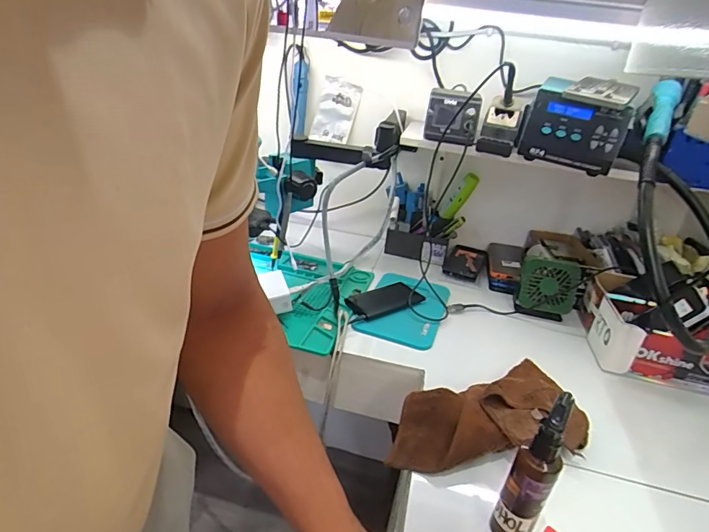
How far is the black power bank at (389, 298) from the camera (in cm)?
82.7
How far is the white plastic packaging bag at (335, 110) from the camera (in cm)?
99.0
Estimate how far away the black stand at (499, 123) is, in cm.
74.3
